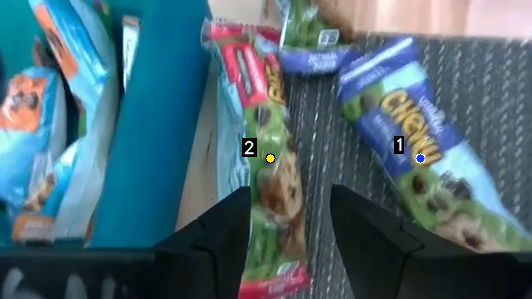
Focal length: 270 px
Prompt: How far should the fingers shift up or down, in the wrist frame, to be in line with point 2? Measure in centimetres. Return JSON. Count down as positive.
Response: {"down_cm": -1.4}

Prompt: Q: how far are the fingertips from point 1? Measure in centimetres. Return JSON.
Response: {"result_cm": 5.5}

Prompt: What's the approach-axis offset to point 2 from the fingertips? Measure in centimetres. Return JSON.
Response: {"result_cm": 0.8}

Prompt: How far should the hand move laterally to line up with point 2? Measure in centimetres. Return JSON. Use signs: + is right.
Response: {"right_cm": -0.9}

